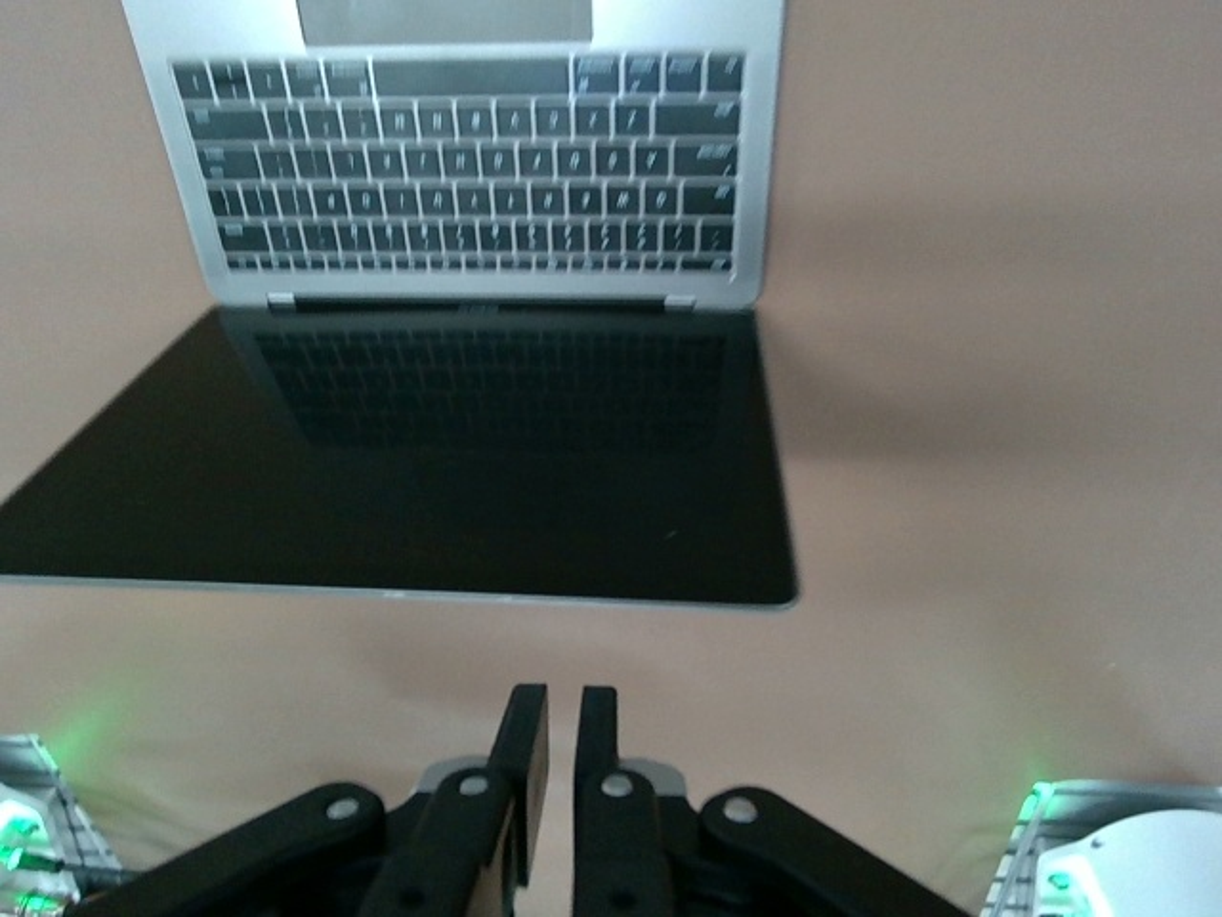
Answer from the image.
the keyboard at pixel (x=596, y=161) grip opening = 98mm
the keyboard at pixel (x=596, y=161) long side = 271mm
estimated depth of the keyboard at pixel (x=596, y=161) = 359mm
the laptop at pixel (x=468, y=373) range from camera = 350mm
